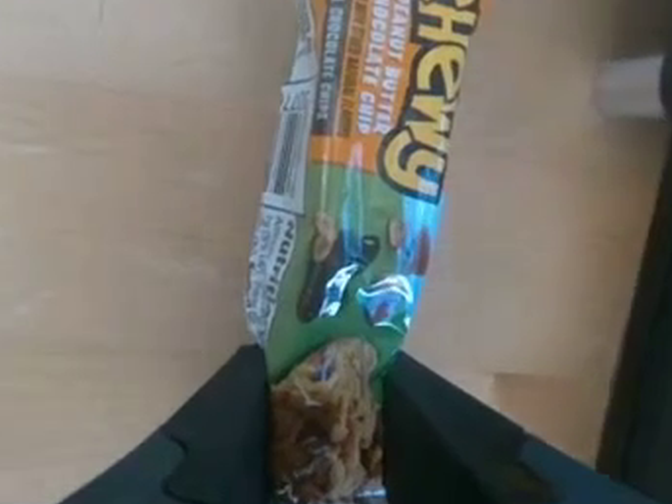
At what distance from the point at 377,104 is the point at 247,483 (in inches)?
2.08

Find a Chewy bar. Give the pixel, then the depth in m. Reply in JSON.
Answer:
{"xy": [353, 146], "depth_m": 0.089}

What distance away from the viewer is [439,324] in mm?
129

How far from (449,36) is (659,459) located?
101mm

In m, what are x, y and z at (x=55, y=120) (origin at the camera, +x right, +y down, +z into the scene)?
(-0.047, -0.022, 0.102)

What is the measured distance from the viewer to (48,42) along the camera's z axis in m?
0.10

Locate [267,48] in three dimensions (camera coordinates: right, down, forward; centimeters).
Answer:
(-1.2, -3.5, 11.0)

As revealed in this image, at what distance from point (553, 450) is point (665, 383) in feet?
0.28

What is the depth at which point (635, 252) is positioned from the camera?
0.14 m

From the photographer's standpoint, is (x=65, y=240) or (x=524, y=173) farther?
(x=524, y=173)

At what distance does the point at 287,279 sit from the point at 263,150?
0.106ft

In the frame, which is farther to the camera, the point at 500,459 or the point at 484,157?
the point at 484,157

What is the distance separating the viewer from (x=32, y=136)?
0.332 feet

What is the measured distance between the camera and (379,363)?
9.3 cm

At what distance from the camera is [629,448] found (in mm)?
144

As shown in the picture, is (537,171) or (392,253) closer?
(392,253)

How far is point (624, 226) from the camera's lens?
0.14m

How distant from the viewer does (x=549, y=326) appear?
0.448ft
